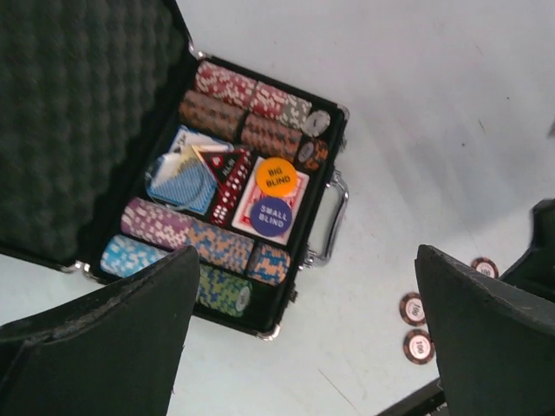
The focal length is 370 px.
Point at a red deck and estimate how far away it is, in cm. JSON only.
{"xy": [241, 209], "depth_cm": 42.5}
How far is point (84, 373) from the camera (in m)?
0.074
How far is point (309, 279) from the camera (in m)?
0.443
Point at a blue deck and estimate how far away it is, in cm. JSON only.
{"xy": [183, 184], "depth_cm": 41.4}
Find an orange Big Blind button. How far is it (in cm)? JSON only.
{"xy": [276, 176], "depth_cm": 43.9}
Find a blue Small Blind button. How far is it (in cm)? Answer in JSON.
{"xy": [270, 217], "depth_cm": 42.5}
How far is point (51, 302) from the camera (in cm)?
38.6
